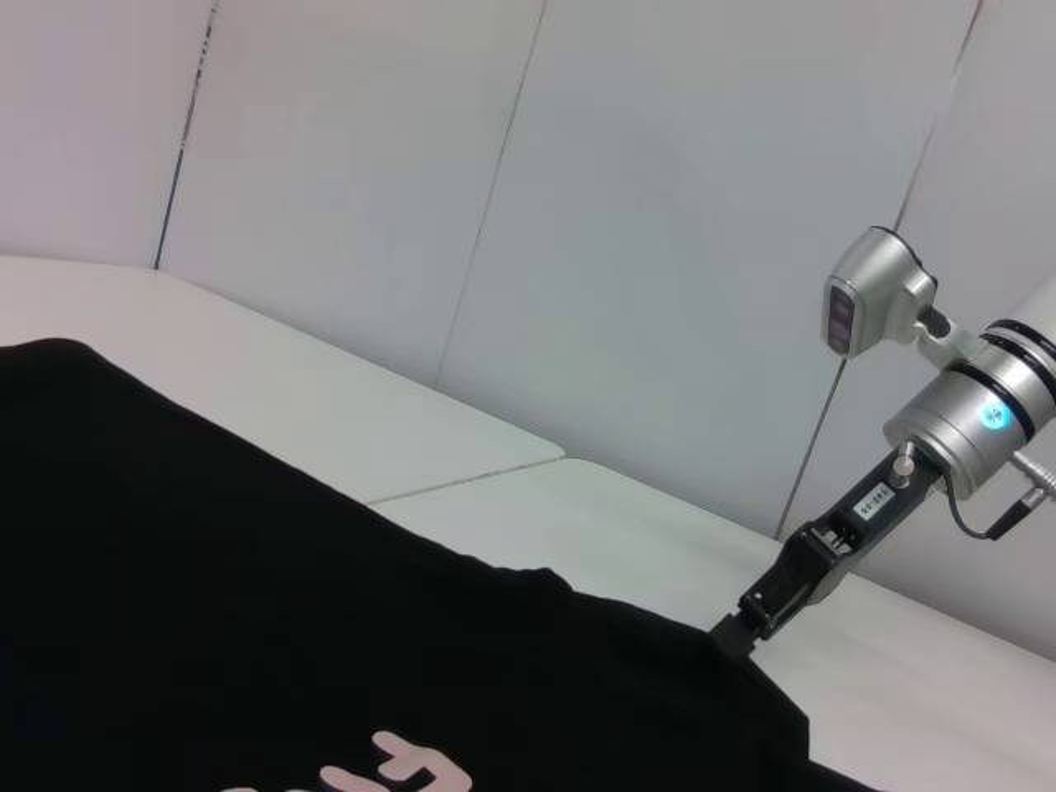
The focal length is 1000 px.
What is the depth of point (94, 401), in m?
0.653
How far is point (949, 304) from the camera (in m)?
0.781
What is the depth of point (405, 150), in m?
0.973
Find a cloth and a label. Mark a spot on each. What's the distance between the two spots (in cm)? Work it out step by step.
Cloth: at (218, 626), depth ≈ 44.2 cm
Label: at (870, 504), depth ≈ 53.2 cm
Offset in the image plane ≈ 31.9 cm
Depth offset = 53.2 - 44.2 = 9.0 cm
Total distance = √(offset in the image plane² + depth offset²) = √(31.9² + 9.0²) = 33.1 cm
